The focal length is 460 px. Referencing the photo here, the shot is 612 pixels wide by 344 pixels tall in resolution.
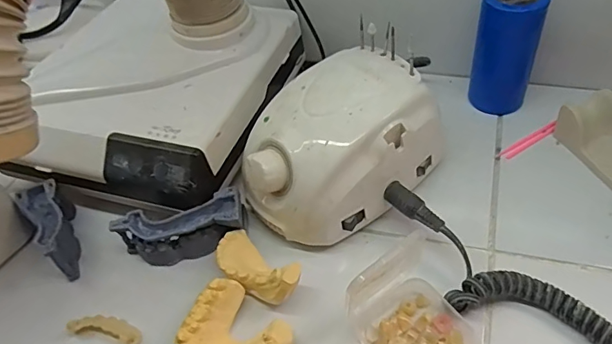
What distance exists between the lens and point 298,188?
1.004 ft

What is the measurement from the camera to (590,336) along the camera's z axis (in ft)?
0.842

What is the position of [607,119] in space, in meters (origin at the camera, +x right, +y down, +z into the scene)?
(0.240, -0.042, 0.349)

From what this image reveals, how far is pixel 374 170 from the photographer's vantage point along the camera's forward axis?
0.309 m

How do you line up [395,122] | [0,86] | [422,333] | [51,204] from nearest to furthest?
1. [0,86]
2. [422,333]
3. [395,122]
4. [51,204]

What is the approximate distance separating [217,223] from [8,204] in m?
0.155

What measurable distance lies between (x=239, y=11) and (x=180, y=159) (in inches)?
5.45

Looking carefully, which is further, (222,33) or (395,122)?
(222,33)

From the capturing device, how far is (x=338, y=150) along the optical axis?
297 millimetres

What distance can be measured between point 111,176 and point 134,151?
0.027 m

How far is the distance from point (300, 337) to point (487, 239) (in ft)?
0.480

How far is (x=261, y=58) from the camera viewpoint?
1.267 feet

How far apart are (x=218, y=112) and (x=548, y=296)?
255mm

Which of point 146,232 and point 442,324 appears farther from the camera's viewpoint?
point 146,232

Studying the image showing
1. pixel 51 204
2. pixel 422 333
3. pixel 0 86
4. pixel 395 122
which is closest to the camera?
pixel 0 86

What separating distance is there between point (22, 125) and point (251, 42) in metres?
0.203

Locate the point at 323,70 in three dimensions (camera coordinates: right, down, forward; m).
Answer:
(0.014, -0.075, 0.342)

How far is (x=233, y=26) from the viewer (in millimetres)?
381

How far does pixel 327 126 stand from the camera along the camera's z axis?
12.10 inches

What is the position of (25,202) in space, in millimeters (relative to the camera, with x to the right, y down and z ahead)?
(-201, 22, 357)

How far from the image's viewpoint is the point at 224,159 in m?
0.350

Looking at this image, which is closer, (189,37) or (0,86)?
(0,86)

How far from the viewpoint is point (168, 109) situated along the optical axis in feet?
1.168
